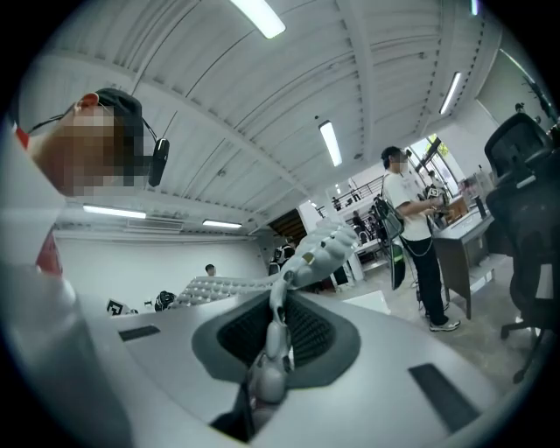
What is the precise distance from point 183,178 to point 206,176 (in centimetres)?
59.3

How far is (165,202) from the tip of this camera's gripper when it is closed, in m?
3.915

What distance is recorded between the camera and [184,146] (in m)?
2.023

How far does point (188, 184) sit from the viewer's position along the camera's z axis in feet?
9.543

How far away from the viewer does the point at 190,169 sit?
101.81 inches

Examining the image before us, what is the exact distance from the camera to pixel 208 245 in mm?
4109

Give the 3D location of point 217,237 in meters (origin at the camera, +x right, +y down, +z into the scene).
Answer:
(-2.272, 0.439, 4.396)

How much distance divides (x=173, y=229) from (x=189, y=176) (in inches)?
67.75

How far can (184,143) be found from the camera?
6.484ft

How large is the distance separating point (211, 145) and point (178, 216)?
2472mm

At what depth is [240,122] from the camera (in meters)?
2.023

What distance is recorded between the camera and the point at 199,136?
2007 mm

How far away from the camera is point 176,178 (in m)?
2.574

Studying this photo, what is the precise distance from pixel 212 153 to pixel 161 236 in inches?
104.79

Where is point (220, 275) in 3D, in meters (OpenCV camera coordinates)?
(-1.990, 1.643, 3.961)

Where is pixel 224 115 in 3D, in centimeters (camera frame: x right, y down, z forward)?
(-98.3, -188.3, 178.3)

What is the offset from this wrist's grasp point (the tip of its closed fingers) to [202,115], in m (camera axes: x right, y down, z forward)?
(-1.240, -1.780, 1.436)

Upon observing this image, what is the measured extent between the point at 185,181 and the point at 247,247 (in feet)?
11.261

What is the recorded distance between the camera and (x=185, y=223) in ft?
12.174

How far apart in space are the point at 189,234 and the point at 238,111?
3.665 metres

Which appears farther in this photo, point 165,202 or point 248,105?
point 165,202

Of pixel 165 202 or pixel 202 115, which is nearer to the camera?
pixel 202 115
